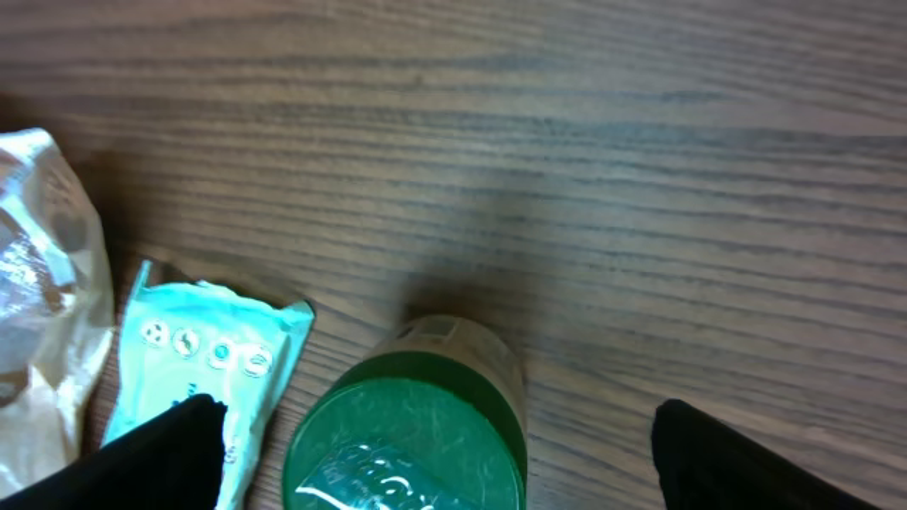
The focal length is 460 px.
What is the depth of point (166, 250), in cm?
21.6
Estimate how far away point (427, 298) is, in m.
0.200
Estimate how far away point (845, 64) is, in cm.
17.2
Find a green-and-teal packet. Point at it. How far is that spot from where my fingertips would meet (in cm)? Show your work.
Where the fingertips would meet: at (448, 421), depth ≈ 9.5 cm
Green-and-teal packet: at (209, 342), depth ≈ 19.2 cm
Ahead = object depth − fingertip depth = 19.2 − 9.5 = 9.7 cm
Right of the fingertips ≈ -10.1 cm
Down from the fingertips ≈ 0.3 cm
Distance = √(ahead² + right² + down²) = √(9.7² + (-10.1)² + 0.3²) = 14.0 cm
